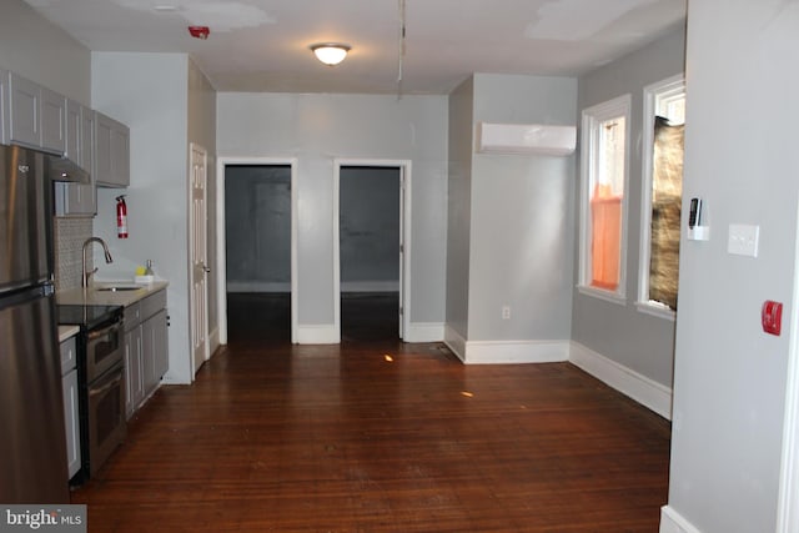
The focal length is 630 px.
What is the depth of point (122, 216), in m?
5.039
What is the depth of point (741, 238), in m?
2.275
